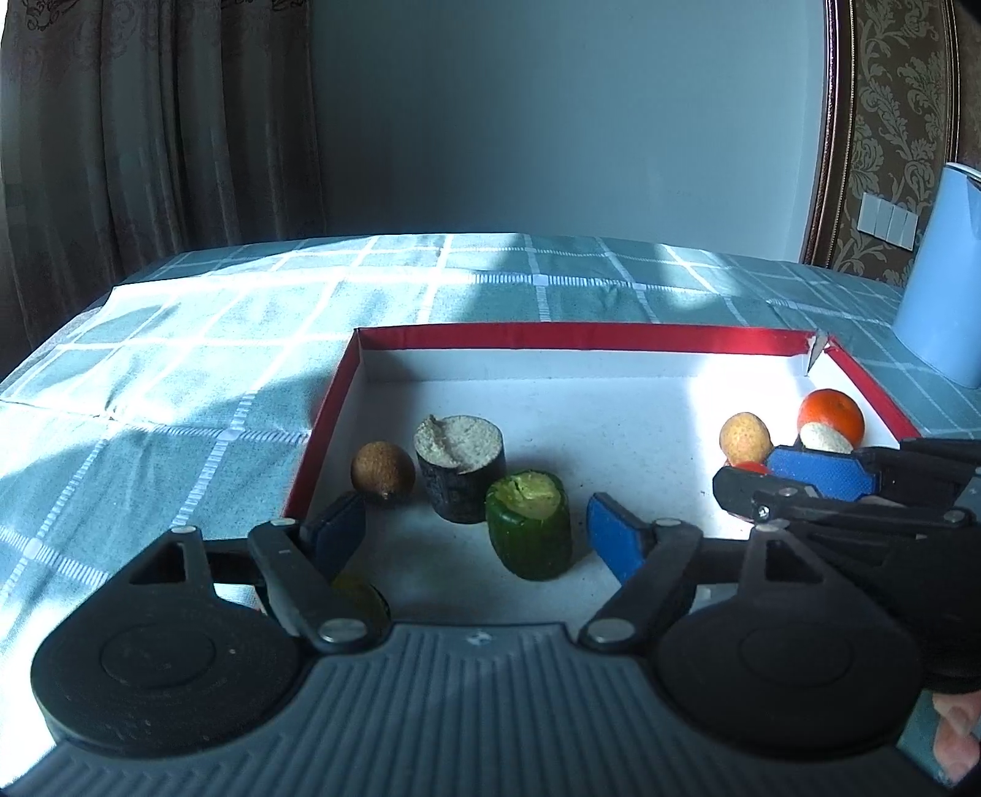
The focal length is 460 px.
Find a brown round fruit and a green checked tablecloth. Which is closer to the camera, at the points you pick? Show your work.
Brown round fruit: pixel (384, 472), depth ≈ 17.4 cm
Green checked tablecloth: pixel (183, 367), depth ≈ 27.5 cm
Compare the depths: 17.4 < 27.5
Closer to the camera: brown round fruit
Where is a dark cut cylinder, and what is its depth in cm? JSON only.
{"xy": [460, 469], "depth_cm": 16.3}
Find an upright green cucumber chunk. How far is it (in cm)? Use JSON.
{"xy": [530, 526], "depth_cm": 14.4}
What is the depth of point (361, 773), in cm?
3.4
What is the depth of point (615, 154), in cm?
88.6
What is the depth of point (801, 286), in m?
0.444
